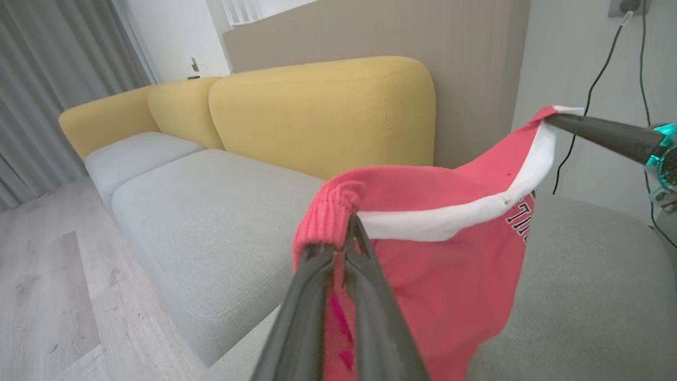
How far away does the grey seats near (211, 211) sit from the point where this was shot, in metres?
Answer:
About 0.786 m from the camera.
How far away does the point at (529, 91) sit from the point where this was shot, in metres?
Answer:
About 0.895 m from the camera.
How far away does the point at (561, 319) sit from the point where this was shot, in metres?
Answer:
About 0.354 m from the camera.
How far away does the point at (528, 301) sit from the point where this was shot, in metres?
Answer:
About 0.383 m from the camera.
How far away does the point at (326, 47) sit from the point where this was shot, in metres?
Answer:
About 1.059 m from the camera.
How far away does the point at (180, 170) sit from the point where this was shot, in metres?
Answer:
About 1.157 m from the camera.
